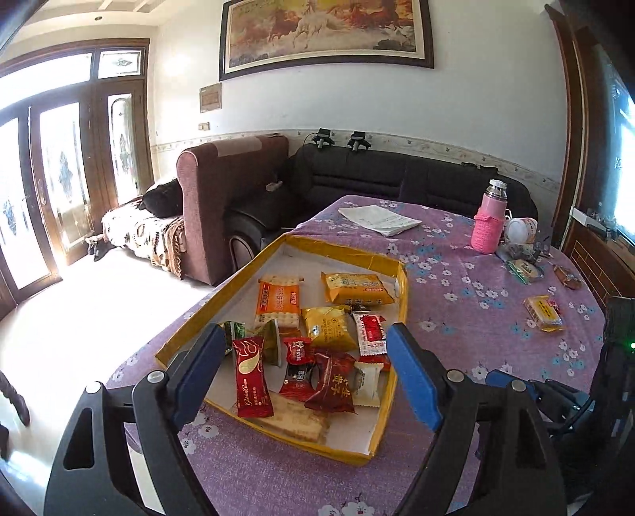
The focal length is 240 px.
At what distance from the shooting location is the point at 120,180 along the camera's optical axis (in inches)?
89.53

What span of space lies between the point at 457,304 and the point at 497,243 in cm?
29.9

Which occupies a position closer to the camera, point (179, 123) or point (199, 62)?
point (199, 62)

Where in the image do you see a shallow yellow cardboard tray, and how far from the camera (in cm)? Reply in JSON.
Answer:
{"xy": [348, 252], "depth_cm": 41.8}

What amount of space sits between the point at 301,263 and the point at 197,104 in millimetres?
2601

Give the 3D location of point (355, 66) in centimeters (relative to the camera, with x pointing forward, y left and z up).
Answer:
(139.0, -37.2, 145.8)

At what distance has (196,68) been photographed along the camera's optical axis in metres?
1.829

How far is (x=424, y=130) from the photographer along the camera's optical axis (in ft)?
4.734

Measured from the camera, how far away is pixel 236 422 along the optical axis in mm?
192

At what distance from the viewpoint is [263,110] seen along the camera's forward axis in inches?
72.77

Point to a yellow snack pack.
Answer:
[544, 314]

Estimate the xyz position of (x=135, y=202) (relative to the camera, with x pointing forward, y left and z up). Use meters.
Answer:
(1.985, 1.707, 0.586)

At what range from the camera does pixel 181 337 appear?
0.788 ft

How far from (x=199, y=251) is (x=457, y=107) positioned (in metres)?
2.044

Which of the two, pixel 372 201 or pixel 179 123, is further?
pixel 179 123

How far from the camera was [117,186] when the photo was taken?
2.252 m

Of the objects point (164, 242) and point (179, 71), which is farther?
point (179, 71)

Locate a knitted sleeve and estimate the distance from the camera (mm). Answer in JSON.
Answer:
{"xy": [490, 222], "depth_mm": 461}

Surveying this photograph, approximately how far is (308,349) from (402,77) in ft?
6.227

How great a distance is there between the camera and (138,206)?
1752 millimetres
